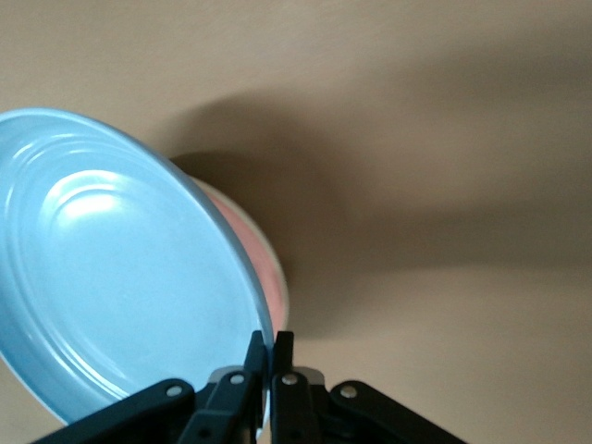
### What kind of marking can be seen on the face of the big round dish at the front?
It has curved, concentric ridges running around it near the rim.

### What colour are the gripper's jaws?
The gripper's jaws are black.

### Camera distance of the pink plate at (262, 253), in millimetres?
270 mm

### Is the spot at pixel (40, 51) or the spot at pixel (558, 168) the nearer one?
the spot at pixel (558, 168)

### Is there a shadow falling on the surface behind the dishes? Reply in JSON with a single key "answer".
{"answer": "yes"}

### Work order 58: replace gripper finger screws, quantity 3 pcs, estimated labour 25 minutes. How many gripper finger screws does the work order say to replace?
The work order says to replace 3 pcs.

